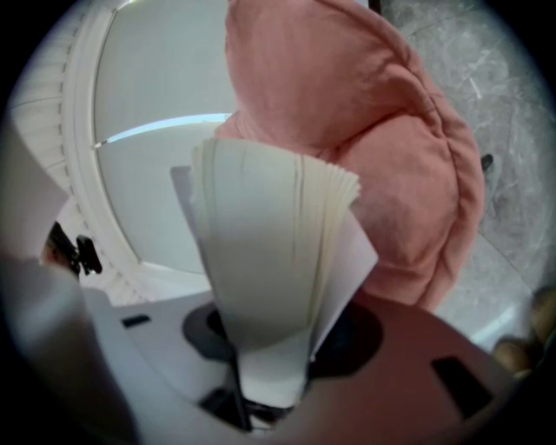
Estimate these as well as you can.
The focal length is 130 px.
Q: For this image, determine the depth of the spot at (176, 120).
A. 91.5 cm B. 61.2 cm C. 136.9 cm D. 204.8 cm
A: B. 61.2 cm
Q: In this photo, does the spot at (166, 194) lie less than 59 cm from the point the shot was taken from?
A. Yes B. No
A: B. No
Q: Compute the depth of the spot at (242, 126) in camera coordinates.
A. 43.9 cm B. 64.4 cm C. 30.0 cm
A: C. 30.0 cm
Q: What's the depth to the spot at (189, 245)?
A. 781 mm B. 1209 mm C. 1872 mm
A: B. 1209 mm
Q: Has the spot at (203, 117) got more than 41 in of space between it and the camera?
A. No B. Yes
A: A. No
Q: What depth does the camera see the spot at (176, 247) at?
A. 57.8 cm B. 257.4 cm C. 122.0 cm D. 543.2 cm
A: C. 122.0 cm
